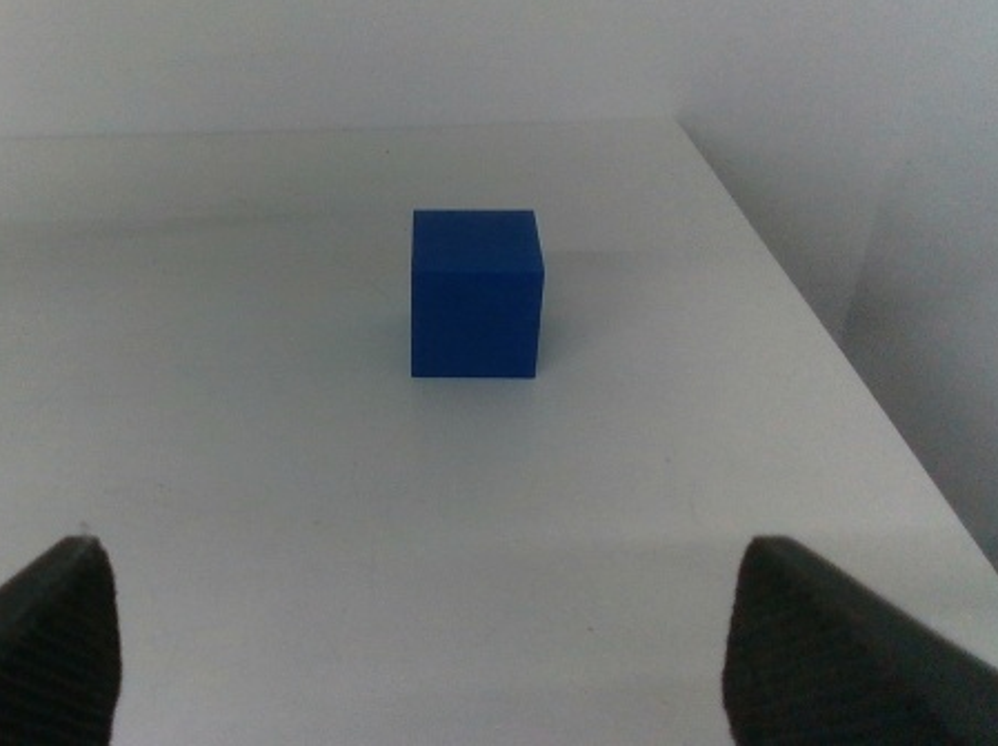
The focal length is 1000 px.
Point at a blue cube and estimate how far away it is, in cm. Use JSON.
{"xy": [476, 258], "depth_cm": 37.2}
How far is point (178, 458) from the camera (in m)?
0.36
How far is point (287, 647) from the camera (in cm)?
28.8
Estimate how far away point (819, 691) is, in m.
0.10
